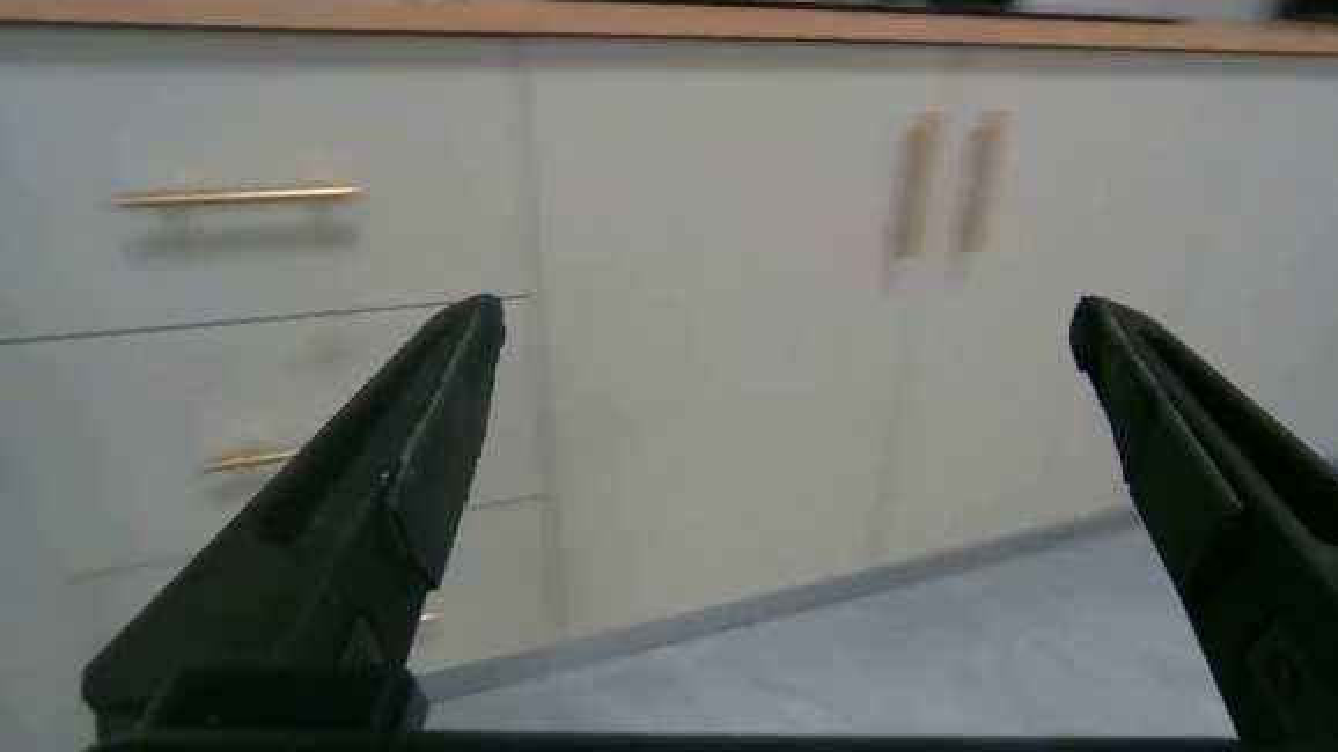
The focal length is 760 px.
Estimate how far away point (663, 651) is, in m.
1.005
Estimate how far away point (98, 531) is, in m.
0.679
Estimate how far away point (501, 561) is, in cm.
86.5
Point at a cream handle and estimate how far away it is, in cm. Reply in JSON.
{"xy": [980, 197], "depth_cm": 87.6}
